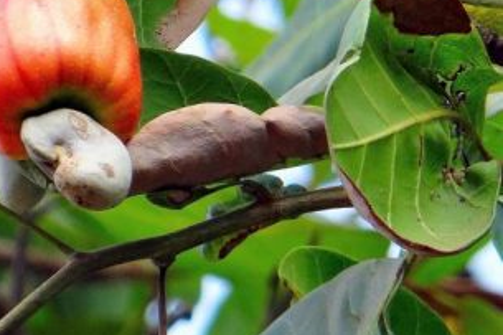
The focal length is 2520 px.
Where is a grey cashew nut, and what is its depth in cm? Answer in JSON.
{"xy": [79, 157], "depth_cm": 71.2}
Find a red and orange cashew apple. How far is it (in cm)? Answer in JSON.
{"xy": [55, 51], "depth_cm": 72.4}
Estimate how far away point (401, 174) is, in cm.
77.8
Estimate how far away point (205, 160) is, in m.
0.78
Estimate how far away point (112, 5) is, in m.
0.75
